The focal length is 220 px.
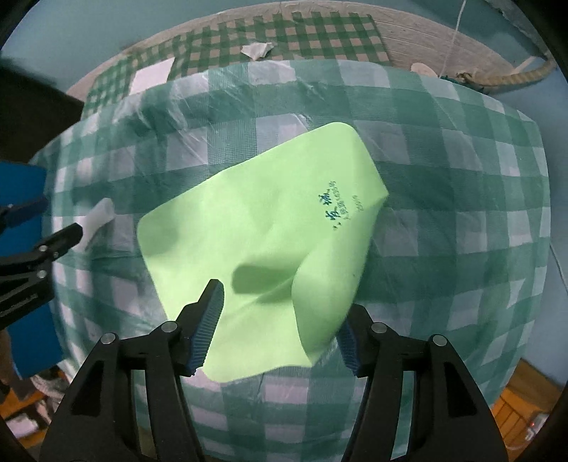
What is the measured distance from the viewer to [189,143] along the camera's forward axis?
0.139 meters

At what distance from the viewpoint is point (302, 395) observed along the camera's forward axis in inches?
5.15

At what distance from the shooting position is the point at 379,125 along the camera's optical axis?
4.72 inches

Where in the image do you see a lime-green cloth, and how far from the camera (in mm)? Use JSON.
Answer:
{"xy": [256, 220], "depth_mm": 133}

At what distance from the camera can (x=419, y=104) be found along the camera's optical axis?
113mm

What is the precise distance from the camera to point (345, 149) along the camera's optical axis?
124 millimetres

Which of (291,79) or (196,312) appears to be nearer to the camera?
(196,312)

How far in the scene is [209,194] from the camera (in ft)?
0.449

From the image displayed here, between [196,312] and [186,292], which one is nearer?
[196,312]

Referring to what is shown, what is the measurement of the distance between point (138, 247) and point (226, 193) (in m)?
0.084

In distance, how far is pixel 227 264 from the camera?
0.446 feet

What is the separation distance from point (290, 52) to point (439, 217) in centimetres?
59.2

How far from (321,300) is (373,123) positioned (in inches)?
4.47

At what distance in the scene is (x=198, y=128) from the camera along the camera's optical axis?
137 millimetres

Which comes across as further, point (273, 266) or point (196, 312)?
point (273, 266)

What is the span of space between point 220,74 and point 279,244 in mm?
136

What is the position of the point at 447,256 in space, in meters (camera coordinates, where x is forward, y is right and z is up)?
(0.114, 0.118, -0.018)

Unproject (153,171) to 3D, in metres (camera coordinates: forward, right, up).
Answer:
(0.143, -0.091, 0.044)
